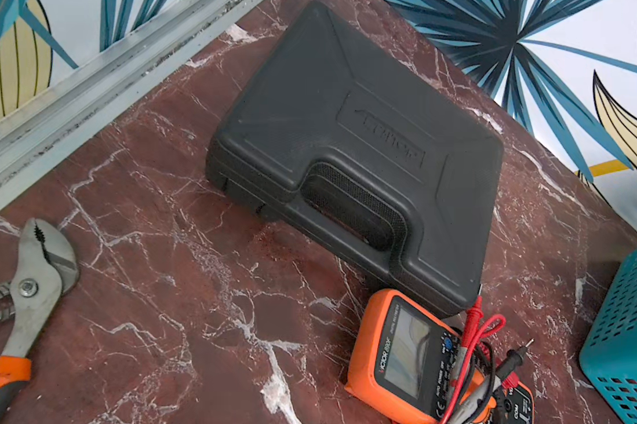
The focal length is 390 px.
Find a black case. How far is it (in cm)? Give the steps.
Location: (346, 152)
Edges: (250, 82), (485, 250)
Span in pixels = √((485 − 250)² + (250 − 82)²) = 289 px
Real span ≈ 22.4 cm
Distance from the camera = focal length × real span ÷ span in pixels = 390 × 22.4 ÷ 289 = 30.2 cm
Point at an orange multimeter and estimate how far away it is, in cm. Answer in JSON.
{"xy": [404, 364], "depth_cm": 28.0}
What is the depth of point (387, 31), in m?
0.48
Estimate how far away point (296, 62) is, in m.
0.31
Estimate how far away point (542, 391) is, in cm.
37.4
